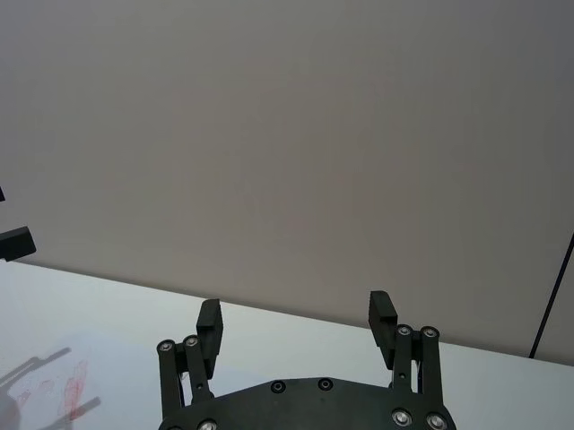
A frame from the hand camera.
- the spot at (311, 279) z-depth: 43.6 cm
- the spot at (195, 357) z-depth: 13.1 cm
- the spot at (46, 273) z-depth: 52.7 cm
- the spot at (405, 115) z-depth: 32.7 cm
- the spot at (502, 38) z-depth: 28.3 cm
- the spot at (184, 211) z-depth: 44.4 cm
